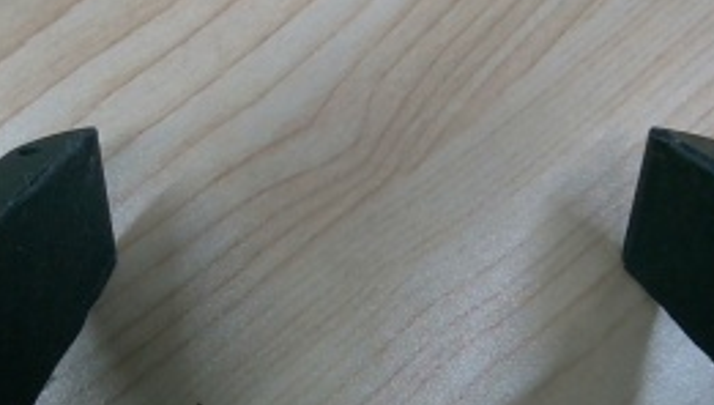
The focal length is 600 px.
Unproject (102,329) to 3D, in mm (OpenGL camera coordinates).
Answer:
(-41, -20, -93)

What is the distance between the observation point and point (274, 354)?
9.4cm

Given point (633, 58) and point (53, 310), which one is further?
point (633, 58)

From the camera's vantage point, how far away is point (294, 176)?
4.12 inches

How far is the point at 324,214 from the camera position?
0.337ft

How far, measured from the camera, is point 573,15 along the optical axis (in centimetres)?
12.1

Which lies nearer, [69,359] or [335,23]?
[69,359]

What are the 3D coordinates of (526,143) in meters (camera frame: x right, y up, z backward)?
(0.031, 0.011, -0.110)

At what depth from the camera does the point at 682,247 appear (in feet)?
0.267

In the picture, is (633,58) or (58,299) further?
(633,58)

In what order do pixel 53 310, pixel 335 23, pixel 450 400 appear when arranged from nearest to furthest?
pixel 53 310
pixel 450 400
pixel 335 23

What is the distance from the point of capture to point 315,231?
0.101 metres

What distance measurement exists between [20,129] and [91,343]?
0.138 feet

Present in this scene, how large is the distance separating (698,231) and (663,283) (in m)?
0.012

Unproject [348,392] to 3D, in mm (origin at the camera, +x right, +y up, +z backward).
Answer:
(-1, -29, -93)

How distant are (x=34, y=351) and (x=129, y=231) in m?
0.033

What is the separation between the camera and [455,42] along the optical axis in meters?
0.117

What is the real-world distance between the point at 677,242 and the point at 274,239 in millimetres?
60

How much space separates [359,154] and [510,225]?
0.095 feet

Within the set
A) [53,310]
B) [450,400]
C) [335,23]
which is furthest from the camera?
[335,23]

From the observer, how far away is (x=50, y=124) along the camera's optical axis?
105mm

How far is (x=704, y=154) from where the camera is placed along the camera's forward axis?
0.255ft

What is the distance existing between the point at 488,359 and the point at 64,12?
0.102 meters
